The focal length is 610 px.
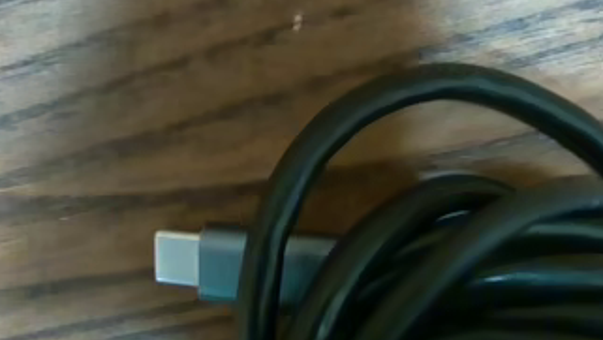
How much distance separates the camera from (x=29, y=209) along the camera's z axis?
0.086m

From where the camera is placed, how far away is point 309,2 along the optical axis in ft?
0.253

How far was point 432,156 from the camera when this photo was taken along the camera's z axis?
3.27 inches

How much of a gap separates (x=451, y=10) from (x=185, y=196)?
44 millimetres

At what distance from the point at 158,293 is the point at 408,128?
4.4 centimetres

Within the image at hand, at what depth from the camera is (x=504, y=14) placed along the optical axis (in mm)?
78

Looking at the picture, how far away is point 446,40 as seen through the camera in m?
0.079

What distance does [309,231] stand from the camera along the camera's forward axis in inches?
3.31

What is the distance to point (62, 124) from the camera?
0.082m

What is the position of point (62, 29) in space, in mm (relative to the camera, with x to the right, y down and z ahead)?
(-30, -18, 78)

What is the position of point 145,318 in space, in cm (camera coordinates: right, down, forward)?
(-2.4, 2.3, 9.3)

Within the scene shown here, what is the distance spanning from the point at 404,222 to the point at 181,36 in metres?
0.037

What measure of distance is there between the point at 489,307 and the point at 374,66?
3.4cm

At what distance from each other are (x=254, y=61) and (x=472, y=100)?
0.029 metres

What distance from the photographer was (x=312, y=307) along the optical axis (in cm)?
7.3

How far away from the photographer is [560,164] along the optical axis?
0.083 metres

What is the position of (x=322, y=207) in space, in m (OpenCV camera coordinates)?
(0.003, 0.005, 0.085)
